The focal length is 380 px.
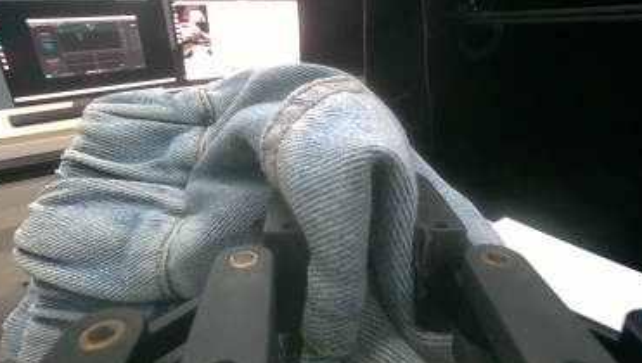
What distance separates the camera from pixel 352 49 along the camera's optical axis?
184.9 cm

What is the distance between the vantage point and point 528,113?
52.89 inches

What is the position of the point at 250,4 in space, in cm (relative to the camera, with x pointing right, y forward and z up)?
(-32.2, 167.5, 80.2)

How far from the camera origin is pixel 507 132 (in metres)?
1.420

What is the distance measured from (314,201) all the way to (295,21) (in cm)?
193.7

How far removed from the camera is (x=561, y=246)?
0.614 m

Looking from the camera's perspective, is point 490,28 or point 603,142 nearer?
point 603,142

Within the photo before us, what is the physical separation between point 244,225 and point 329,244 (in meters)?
0.034

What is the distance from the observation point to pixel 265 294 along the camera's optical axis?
0.209 feet

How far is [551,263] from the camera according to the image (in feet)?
1.881

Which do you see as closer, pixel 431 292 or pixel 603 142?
pixel 431 292

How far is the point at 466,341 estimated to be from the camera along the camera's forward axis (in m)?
0.071

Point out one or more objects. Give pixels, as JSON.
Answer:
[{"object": "denim garment", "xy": [206, 229]}]

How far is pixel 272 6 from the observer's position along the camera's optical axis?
1738mm

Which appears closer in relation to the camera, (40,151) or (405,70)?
(40,151)

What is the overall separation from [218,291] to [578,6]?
1.461m

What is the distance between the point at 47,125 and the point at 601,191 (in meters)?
1.773

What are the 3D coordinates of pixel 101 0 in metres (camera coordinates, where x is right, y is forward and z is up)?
(-0.822, 1.368, 0.677)
